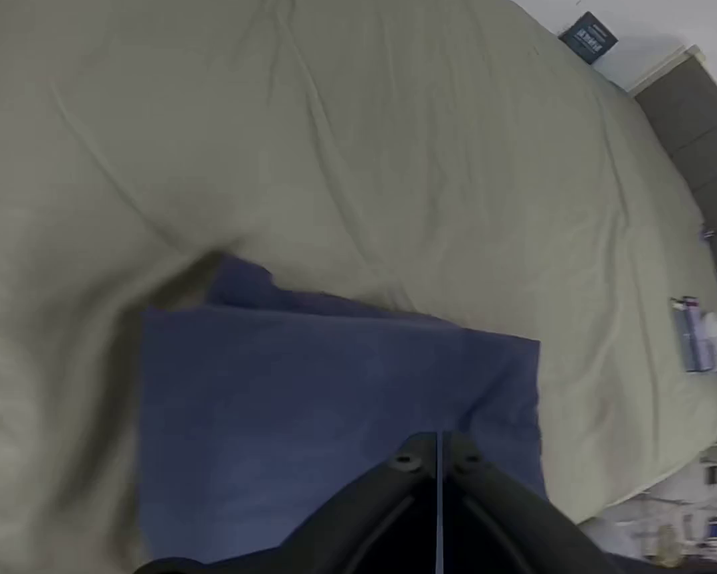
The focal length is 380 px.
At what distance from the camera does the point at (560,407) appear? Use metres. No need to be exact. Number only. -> 0.29
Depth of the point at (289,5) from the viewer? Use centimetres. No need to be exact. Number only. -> 28
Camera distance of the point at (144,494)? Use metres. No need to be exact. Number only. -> 0.14
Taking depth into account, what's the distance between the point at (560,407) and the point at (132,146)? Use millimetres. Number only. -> 374
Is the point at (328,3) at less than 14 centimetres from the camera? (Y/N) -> N
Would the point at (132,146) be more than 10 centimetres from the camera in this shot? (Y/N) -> Y
